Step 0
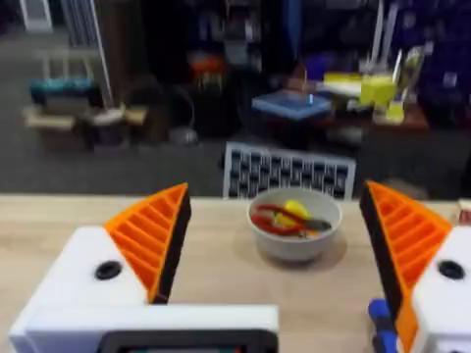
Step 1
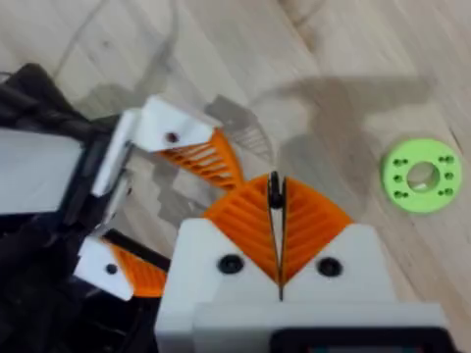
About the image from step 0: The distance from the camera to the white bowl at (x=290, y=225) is 57 centimeters.
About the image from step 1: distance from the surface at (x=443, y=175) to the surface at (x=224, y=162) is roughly 27 centimeters
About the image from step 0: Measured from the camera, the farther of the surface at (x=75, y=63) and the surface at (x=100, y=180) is the surface at (x=75, y=63).
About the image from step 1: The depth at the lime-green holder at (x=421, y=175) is 41 centimeters.
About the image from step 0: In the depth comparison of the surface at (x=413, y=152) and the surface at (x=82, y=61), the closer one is the surface at (x=413, y=152).
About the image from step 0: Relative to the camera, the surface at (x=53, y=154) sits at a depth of 322 centimeters.
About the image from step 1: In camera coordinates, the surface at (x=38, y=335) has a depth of 128 centimeters.
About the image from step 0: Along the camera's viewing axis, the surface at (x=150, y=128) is 332 centimeters out.
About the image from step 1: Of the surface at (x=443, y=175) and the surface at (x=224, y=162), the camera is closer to the surface at (x=224, y=162).
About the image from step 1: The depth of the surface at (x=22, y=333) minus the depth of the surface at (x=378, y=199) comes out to 82 centimeters.
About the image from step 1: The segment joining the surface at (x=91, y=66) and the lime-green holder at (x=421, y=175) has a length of 43 centimeters.
